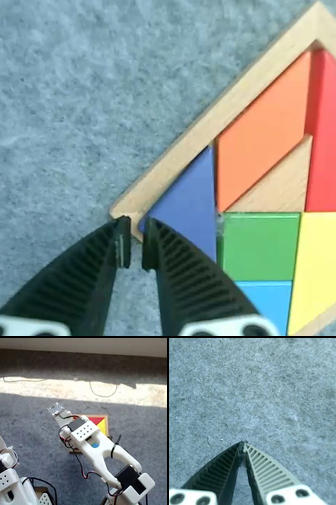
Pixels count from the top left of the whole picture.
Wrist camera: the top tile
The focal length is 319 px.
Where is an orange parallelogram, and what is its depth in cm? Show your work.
Pixel: (264, 131)
Edge pixels: (245, 109), (287, 152)
Span in pixels = sqrt((287 - 245)**2 + (152 - 109)**2) = 60 px
Physical span ~ 2.6 cm
Depth = focal length * physical span / span in pixels = 319 * 2.6 / 60 = 13.8 cm
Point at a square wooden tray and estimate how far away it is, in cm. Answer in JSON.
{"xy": [164, 162], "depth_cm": 13.8}
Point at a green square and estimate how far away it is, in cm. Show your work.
Pixel: (260, 245)
Edge pixels: (218, 247), (295, 247)
Span in pixels = 295 - 218 = 77 px
Physical span ~ 3.5 cm
Depth = focal length * physical span / span in pixels = 319 * 3.5 / 77 = 14.5 cm
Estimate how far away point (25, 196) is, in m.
0.15
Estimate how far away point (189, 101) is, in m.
0.14
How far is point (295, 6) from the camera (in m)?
0.13
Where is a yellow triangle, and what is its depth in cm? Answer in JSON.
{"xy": [331, 265], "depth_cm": 14.9}
